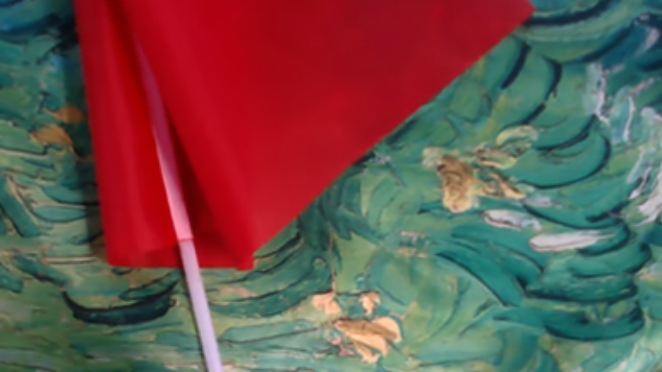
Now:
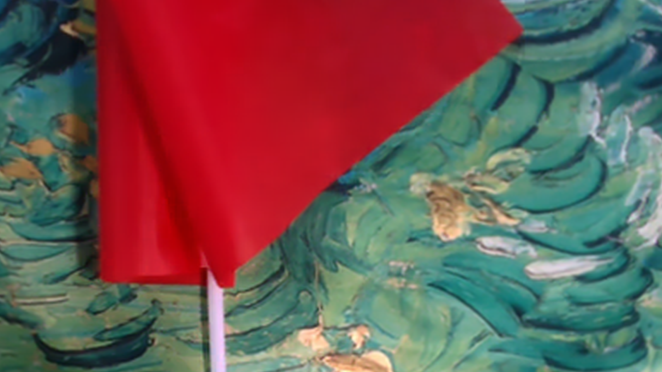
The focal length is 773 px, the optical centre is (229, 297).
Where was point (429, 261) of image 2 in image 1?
[439, 232]
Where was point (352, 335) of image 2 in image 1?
[363, 301]
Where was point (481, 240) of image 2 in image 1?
[488, 213]
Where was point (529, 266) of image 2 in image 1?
[533, 239]
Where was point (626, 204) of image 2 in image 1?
[628, 182]
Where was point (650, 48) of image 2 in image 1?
[654, 31]
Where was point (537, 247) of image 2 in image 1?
[542, 221]
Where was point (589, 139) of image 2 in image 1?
[593, 118]
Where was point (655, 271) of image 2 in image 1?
[654, 247]
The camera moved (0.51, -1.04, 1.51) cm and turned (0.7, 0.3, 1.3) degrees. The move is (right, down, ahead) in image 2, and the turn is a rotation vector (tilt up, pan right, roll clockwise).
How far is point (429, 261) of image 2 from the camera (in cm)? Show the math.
Match in image 1: (439, 232)
Lens distortion: small
Without the rotation = (439, 232) rotated by (-0.7, -0.3, -1.3) degrees = (433, 237)
Disparity in y = 237 - 261 = -24 px
Pixels from centre = 237 - 297 = -60 px
Depth = (focal length × move down - pixels from centre × move ahead) / disparity = (773 × (-1.04) - (-60) × 1.51) / (-24) = (-803.92 - (-90.6)) / (-24) = -713.32 / (-24) = 29.7 cm
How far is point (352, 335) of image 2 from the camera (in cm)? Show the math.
Match in image 1: (363, 301)
Lens distortion: small
Without the rotation = (363, 301) rotated by (-0.7, -0.3, -1.3) degrees = (359, 307)
Disparity in y = 307 - 335 = -28 px
Pixels from centre = 307 - 297 = 10 px
Depth = (focal length × move down - pixels from centre × move ahead) / disparity = (773 × (-1.04) - 10 × 1.51) / (-28) = (-803.92 - 15.1) / (-28) = -819.02 / (-28) = 29.3 cm
